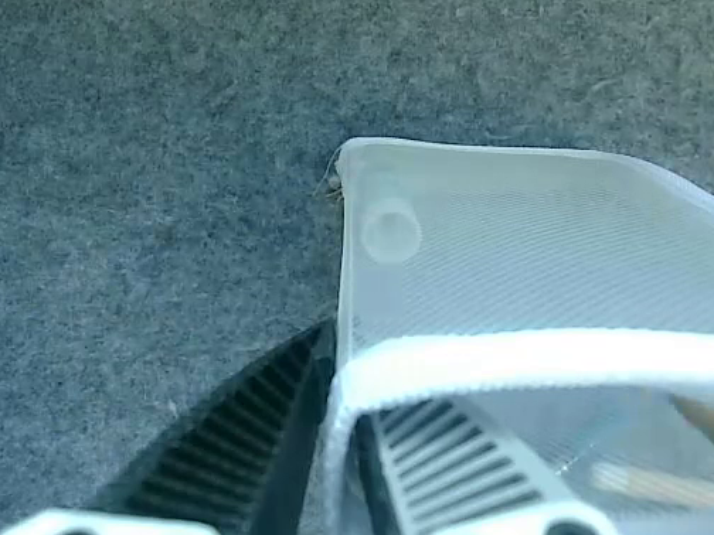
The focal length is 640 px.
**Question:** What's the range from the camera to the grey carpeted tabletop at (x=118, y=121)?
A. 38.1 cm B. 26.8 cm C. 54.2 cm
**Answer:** B. 26.8 cm

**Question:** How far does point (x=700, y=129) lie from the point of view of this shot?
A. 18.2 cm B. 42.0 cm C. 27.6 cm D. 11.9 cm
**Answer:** C. 27.6 cm

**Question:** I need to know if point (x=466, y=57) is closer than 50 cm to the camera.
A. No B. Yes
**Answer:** B. Yes

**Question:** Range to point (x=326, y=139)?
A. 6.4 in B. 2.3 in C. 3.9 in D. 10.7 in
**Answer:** D. 10.7 in

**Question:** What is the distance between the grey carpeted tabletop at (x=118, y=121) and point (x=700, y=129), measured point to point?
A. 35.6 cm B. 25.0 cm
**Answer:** B. 25.0 cm

